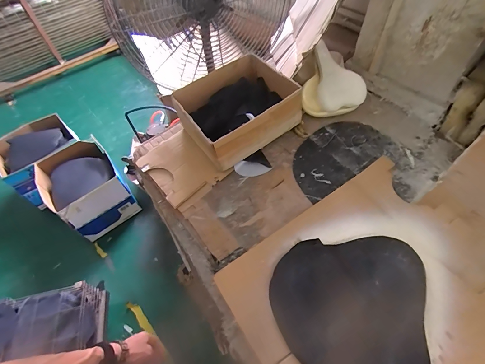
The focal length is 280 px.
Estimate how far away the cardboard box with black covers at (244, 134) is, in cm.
88.2
